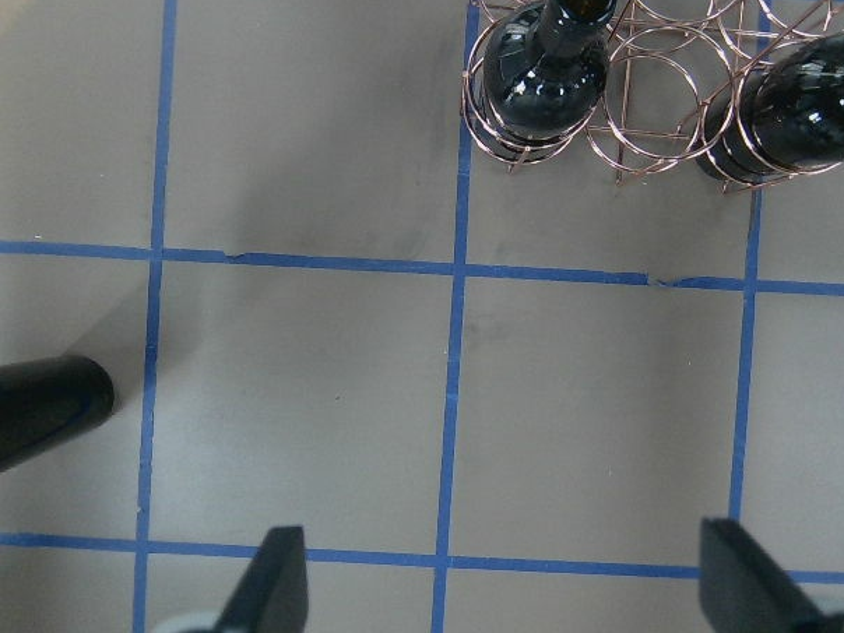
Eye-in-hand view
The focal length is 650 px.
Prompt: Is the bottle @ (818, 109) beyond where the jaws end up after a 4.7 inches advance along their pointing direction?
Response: Yes

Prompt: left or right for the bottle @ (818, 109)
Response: Right

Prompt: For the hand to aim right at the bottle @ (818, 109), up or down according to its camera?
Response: Up

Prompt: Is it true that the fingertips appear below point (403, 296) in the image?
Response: Yes

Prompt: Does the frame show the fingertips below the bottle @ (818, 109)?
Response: Yes

